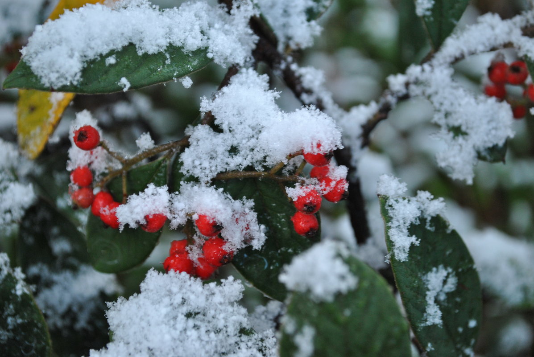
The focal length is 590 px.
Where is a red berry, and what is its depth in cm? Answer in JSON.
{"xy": [179, 264], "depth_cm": 13.6}
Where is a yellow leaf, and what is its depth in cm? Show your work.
Pixel: (38, 118)
Edge pixels: (23, 153), (50, 92)
Apparent size = sqrt((50 - 23)**2 + (153 - 92)**2) = 67 px
Real size ~ 1.9 cm
Depth = focal length * real size / apparent size = 590 * 1.9 / 67 = 16.7 cm
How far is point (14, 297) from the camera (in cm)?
14.3
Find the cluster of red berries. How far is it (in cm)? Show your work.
Pixel: (101, 198)
Edge pixels: (73, 137), (151, 232)
Apparent size = sqrt((151 - 73)**2 + (232 - 137)**2) = 123 px
Real size ~ 3.0 cm
Depth = focal length * real size / apparent size = 590 * 3.0 / 123 = 14.4 cm
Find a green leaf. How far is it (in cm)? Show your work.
Pixel: (120, 69)
Edge pixels: (3, 85), (210, 59)
Apparent size = sqrt((210 - 3)**2 + (85 - 59)**2) = 209 px
Real size ~ 4.6 cm
Depth = focal length * real size / apparent size = 590 * 4.6 / 209 = 13.0 cm
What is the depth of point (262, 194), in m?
0.141
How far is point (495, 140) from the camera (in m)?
0.159
